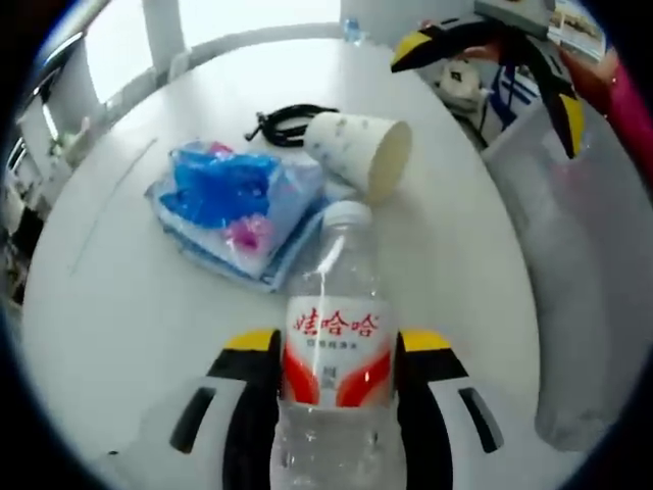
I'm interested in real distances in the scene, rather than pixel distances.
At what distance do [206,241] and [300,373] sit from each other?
0.113 metres

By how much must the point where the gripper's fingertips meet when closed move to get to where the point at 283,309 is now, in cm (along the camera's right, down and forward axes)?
(-3.2, -0.3, 1.3)

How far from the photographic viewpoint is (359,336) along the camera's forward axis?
8.1 centimetres

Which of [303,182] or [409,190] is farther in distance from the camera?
[409,190]

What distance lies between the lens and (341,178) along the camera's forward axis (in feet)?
0.600

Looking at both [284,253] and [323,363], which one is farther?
[284,253]

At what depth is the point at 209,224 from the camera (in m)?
0.140

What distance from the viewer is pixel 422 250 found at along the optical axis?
0.539ft

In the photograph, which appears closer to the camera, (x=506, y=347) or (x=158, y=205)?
(x=506, y=347)

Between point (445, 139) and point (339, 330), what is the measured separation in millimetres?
303

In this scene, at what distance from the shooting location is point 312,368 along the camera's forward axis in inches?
2.93

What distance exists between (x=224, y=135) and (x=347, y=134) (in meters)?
0.208

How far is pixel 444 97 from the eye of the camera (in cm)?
128.6

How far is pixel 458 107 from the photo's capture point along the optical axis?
130.3 cm

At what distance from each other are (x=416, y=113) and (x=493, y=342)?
347 mm

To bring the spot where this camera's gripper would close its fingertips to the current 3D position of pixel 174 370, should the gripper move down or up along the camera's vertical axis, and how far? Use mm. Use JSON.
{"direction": "down", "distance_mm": 46}

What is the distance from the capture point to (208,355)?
115 millimetres

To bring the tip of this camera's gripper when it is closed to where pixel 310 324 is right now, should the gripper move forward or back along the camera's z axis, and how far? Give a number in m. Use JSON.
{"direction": "back", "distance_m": 0.040}

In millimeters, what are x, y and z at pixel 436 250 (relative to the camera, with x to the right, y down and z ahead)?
(83, 10, 165)

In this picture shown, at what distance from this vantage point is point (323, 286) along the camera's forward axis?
0.099 meters

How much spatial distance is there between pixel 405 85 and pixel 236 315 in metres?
0.553

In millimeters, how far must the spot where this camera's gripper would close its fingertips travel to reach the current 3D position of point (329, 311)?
44

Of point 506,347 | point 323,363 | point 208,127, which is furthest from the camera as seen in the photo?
point 208,127

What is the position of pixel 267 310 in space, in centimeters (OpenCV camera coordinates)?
(-4.6, 4.9, 13.6)

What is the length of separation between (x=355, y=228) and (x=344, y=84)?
405 mm

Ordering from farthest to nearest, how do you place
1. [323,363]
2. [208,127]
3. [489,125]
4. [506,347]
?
[489,125] > [208,127] > [506,347] > [323,363]

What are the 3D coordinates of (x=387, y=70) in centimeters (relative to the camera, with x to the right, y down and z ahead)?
(15.1, -49.0, 48.0)
